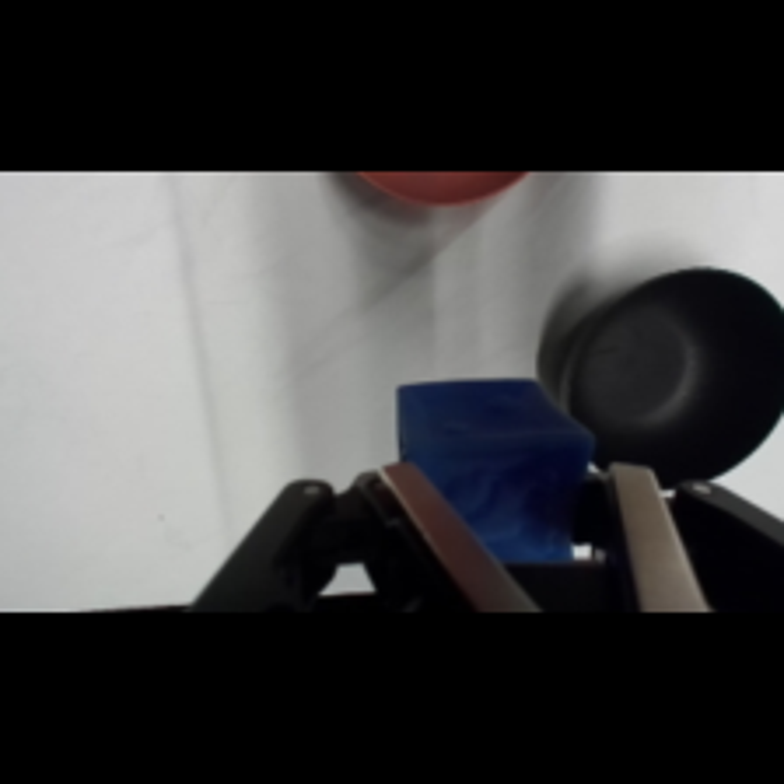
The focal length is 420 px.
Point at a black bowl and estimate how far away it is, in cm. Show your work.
Pixel: (680, 376)
Opposite edges: (629, 295), (738, 462)
Apparent size = √((738 − 629)² + (462 − 295)²) = 199 px
True size ≈ 16.9 cm
Distance = focal length × true size ÷ apparent size = 420 × 16.9 ÷ 199 = 35.7 cm
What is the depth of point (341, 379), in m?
0.38
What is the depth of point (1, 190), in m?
0.33
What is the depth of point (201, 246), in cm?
34.2
